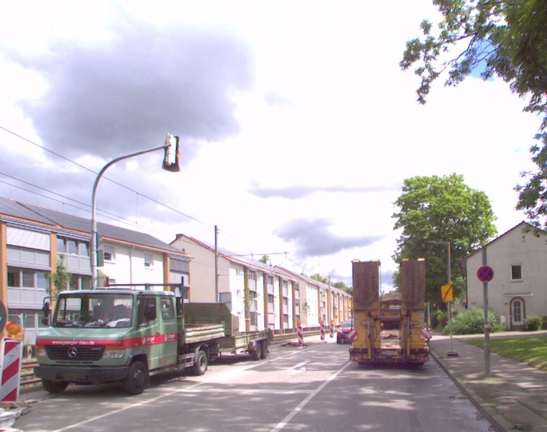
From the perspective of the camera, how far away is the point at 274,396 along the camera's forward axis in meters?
9.68

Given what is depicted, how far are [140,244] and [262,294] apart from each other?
2544 cm

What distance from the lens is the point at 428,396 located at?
9.02 metres

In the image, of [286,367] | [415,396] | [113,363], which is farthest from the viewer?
[286,367]

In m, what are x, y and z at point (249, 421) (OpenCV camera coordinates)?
(-0.38, 3.17, 7.19)

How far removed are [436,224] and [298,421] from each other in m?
47.1

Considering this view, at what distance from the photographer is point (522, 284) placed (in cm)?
3659

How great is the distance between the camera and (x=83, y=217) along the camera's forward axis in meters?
14.6

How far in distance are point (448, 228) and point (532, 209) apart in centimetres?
2871

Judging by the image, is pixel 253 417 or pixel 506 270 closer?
pixel 253 417

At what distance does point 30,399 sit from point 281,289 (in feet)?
207

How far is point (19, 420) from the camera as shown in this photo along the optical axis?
7.76 meters

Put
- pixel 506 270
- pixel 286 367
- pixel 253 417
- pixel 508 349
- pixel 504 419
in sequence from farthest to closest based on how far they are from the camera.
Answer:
pixel 506 270, pixel 508 349, pixel 286 367, pixel 253 417, pixel 504 419

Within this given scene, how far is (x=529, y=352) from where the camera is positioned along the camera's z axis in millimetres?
14470

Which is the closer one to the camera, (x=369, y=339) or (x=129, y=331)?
(x=129, y=331)

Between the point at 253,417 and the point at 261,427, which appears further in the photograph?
the point at 253,417

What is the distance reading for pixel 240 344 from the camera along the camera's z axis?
1759cm

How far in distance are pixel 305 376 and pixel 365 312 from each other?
9.49ft

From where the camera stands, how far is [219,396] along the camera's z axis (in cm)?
980

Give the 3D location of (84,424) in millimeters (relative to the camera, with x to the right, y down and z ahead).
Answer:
(-2910, 3184, 7295)

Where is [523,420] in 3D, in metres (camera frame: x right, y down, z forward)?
(3.49, 2.75, 5.96)

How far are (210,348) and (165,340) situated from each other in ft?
12.5

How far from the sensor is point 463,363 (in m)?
14.4
